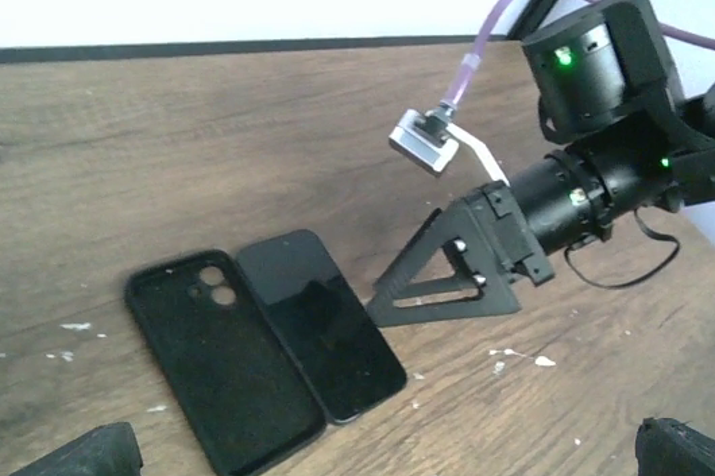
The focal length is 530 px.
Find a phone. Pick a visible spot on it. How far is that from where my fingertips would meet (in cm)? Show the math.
Where the fingertips would meet: pixel (386, 453), depth ≈ 9.5 cm
Phone: pixel (348, 364), depth ≈ 37.2 cm
Ahead = object depth - fingertip depth = 37.2 - 9.5 = 27.7 cm
Right of the fingertips ≈ -2.5 cm
Down from the fingertips ≈ 3.8 cm
Distance = √(ahead² + right² + down²) = √(27.7² + (-2.5)² + 3.8²) = 28.1 cm
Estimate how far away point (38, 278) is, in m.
0.324
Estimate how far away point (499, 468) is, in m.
0.380
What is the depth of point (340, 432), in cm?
34.7
